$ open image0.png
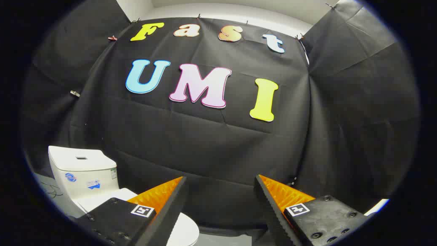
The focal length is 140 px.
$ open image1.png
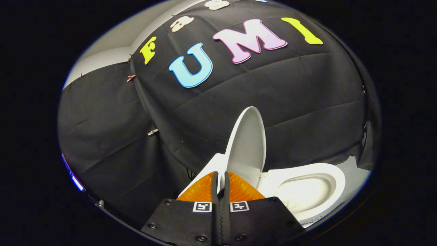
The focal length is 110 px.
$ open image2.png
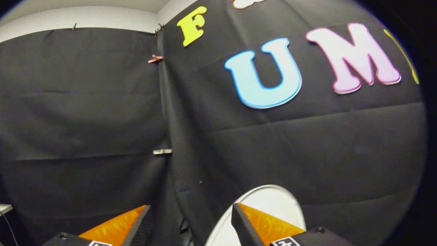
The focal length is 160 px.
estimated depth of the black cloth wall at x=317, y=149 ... 534 mm
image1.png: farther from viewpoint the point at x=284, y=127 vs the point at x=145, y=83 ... The point at x=145, y=83
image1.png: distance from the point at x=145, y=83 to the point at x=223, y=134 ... 1001 mm
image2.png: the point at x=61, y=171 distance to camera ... 483 mm
